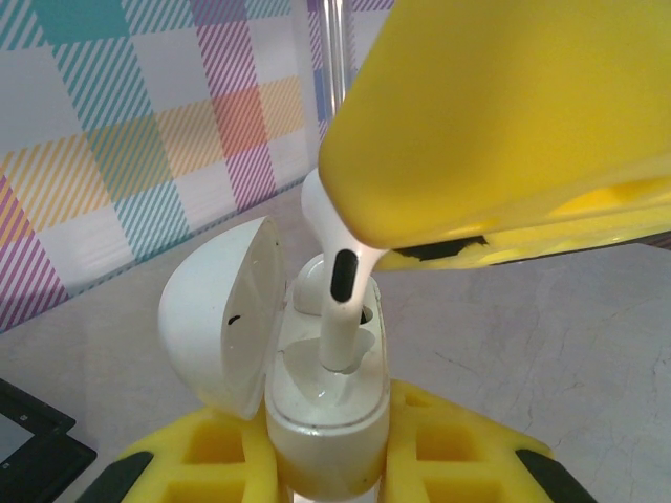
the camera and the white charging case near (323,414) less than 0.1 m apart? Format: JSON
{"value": true}
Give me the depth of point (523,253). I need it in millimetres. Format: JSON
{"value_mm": 78}
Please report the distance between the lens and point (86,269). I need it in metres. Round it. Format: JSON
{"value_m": 0.50}
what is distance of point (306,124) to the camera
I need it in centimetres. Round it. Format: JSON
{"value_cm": 73}
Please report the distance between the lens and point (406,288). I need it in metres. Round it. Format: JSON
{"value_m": 0.44}
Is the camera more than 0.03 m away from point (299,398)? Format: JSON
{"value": true}
